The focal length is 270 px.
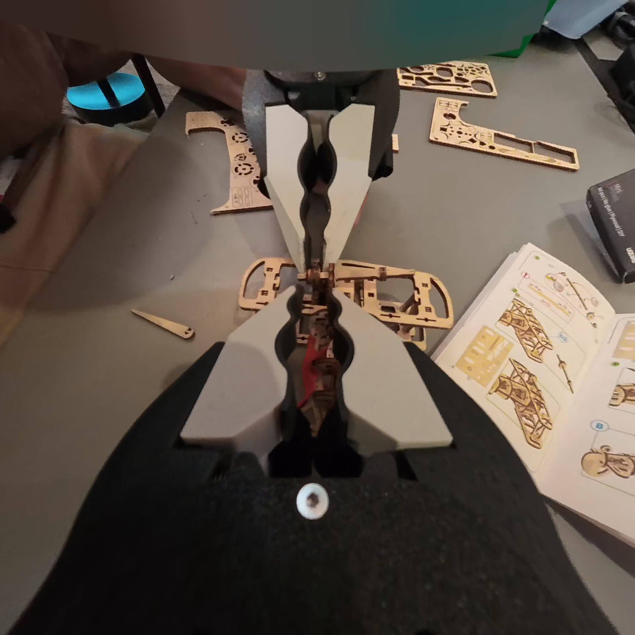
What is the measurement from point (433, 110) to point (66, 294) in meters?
0.445

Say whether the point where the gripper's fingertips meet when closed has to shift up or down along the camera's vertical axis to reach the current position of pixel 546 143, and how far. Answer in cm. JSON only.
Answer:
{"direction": "up", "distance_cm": 18.7}

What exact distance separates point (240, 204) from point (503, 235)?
250 mm

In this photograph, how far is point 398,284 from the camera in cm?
22.3

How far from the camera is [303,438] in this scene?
0.167m

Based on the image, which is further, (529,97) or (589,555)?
(529,97)

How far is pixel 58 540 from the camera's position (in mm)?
141

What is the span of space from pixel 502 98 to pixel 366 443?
501 mm

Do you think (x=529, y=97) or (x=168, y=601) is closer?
(x=168, y=601)

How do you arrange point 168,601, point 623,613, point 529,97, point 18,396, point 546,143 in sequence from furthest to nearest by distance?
point 529,97 → point 546,143 → point 18,396 → point 623,613 → point 168,601

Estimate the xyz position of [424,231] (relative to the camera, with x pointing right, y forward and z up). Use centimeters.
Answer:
(10.0, 25.1, 8.1)

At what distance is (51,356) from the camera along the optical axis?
0.185 m

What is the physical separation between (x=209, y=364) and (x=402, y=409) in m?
0.060

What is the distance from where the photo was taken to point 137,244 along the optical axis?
0.231m

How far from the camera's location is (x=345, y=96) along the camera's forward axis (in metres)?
0.154

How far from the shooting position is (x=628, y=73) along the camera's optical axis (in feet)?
1.218

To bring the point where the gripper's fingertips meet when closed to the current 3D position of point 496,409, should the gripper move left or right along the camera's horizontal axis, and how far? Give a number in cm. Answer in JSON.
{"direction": "right", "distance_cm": 11.2}

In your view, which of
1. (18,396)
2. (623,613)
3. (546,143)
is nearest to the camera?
(623,613)

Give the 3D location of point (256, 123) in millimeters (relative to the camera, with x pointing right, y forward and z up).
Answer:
(-36, 156, 114)

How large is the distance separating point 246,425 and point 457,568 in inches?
1.92

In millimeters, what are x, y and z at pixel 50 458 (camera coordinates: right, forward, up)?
(-158, 158, -83)

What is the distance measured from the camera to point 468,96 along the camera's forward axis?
0.361m

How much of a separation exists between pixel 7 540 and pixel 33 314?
0.141m

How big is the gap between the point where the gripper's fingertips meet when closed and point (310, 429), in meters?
0.086

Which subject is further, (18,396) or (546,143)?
(546,143)

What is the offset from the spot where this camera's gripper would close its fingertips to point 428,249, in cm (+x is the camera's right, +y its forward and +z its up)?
(10.1, 8.8, 4.6)

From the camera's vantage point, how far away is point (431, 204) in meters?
0.267
